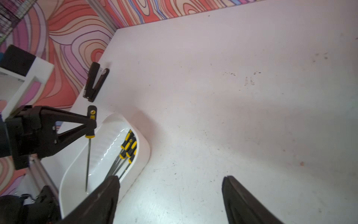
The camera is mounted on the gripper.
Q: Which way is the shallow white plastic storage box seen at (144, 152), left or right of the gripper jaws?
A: left
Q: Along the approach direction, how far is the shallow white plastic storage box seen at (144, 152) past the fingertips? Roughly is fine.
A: 15 centimeters
